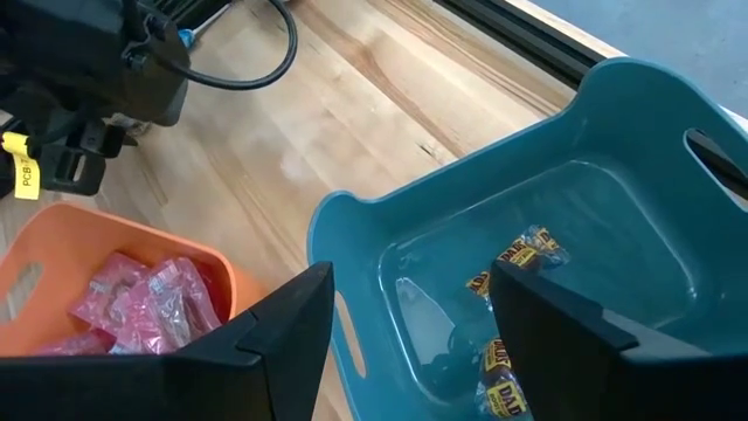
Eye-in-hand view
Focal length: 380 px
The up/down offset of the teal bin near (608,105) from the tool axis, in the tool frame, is 1.4 inches up.
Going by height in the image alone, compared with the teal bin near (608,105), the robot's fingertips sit lower.
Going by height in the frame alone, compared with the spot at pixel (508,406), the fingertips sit higher.
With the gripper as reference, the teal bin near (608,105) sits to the right.
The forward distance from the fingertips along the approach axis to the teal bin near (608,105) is 4.8 inches.
